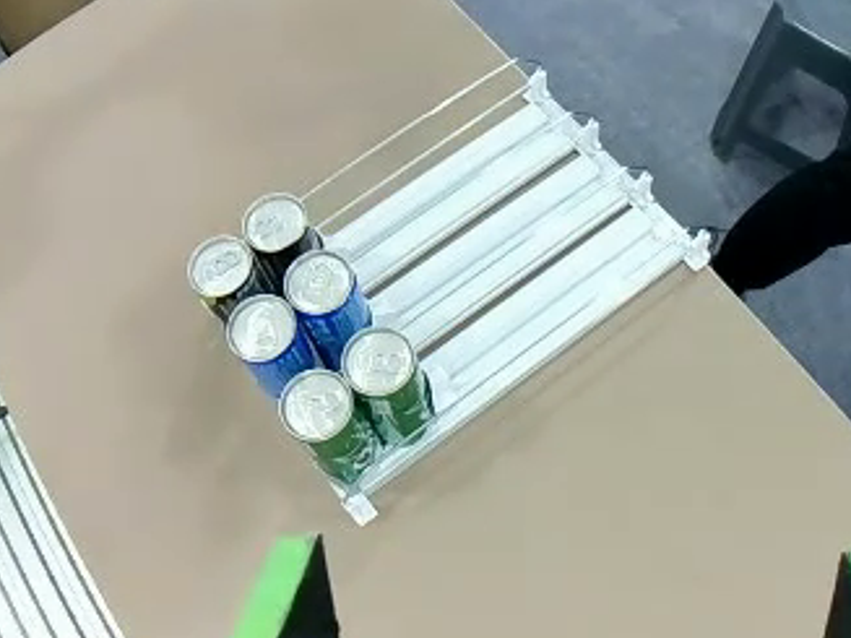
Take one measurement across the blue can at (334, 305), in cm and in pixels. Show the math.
True span ≈ 4.7 cm
Endpoints: (302, 324), (358, 292)
Apparent span = √((358 - 302)² + (324 - 292)²) = 64 px
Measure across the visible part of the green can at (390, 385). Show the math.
True span ≈ 4.5 cm
Endpoints: (361, 400), (419, 371)
Apparent span = √((419 - 361)² + (400 - 371)²) = 65 px
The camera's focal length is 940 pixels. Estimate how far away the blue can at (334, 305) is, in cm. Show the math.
Distance from the camera = focal length × true span / apparent span = 940 × 4.7 / 64 = 69.0 cm
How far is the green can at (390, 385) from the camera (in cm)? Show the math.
Distance from the camera = focal length × true span / apparent span = 940 × 4.5 / 65 = 65.1 cm
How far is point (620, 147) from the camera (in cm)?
192.8
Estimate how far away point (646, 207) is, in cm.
84.4
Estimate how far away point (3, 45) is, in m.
1.894
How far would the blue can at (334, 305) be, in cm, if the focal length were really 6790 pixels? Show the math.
Distance from the camera = focal length × true span / apparent span = 6790 × 4.7 / 64 = 498.6 cm
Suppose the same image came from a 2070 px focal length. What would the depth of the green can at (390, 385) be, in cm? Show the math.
Distance from the camera = focal length × true span / apparent span = 2070 × 4.5 / 65 = 143.3 cm
